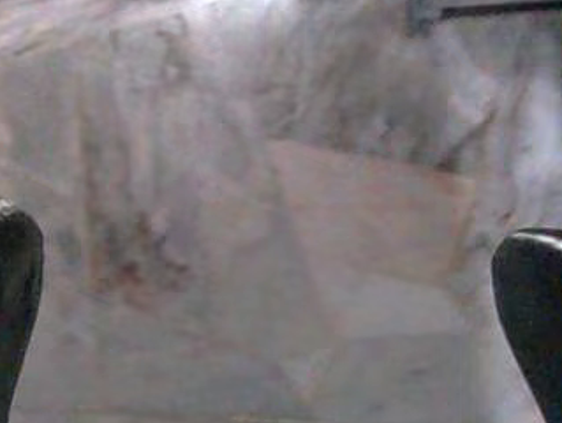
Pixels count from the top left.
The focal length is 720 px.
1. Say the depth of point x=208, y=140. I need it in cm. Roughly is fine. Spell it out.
One hundred seventeen centimetres.
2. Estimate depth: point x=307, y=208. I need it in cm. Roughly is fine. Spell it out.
One hundred four centimetres.
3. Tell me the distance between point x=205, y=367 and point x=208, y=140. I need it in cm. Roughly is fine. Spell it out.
Forty-one centimetres.
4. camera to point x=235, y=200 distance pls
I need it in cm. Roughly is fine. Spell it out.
One hundred seven centimetres.
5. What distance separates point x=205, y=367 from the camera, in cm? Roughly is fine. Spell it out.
Eighty-nine centimetres.
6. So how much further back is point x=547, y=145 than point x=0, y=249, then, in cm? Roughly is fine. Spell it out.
Ninety-nine centimetres.
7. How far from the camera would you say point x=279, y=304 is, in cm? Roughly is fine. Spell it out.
Ninety-four centimetres.
